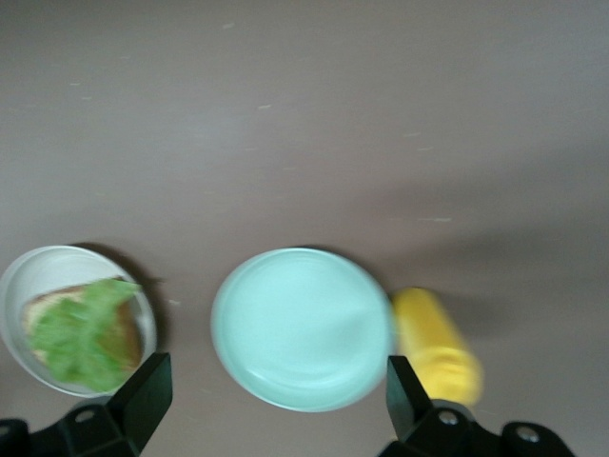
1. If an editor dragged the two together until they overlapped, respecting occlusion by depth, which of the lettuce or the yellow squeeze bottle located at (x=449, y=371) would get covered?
the lettuce
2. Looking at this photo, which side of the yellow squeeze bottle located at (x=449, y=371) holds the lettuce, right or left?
left
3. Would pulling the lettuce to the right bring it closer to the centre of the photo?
yes
